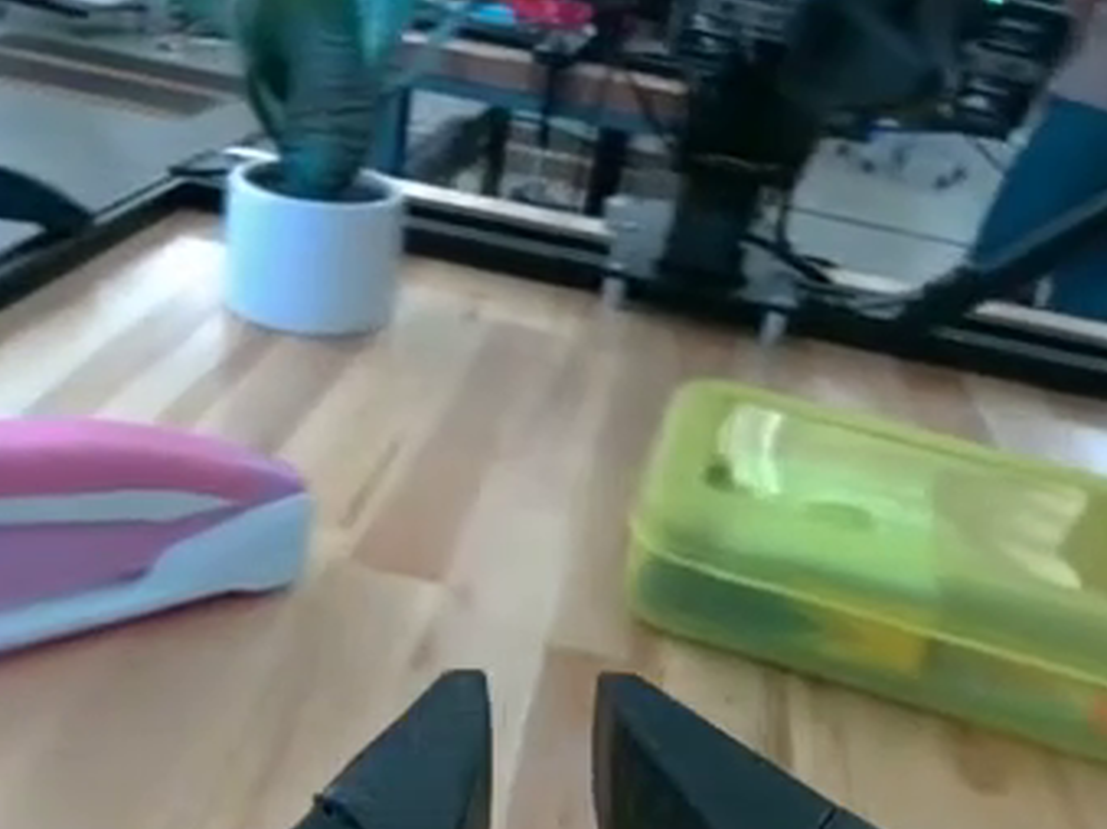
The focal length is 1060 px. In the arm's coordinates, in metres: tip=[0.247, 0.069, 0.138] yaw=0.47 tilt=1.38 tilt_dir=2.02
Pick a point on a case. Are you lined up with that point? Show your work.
Case: pixel (929, 566)
Going straight down, the gripper lands: below the image
Gap right in the image ≈ 0.162 m
Gap up in the image ≈ 0.219 m
Image right, in the arm's axes = (cos(yaw), sin(yaw)) = (cos(0.47), sin(0.47)) = (0.892, 0.453)
Image up, in the arm's axes = (-sin(yaw), cos(yaw)) = (-0.453, 0.892)
Move = gap right × image right + gap up × image up = 0.162 × (0.892, 0.453) + 0.219 × (-0.453, 0.892) = (0.045, 0.269) m
New position = tip + move = (0.247, 0.069) + (0.045, 0.269) = (0.292, 0.338) m
Length of the move = √(0.045² + 0.269²) = 0.273 m
Lined up (within 0.02 m)? 0.273 ≥ 0.02, so no
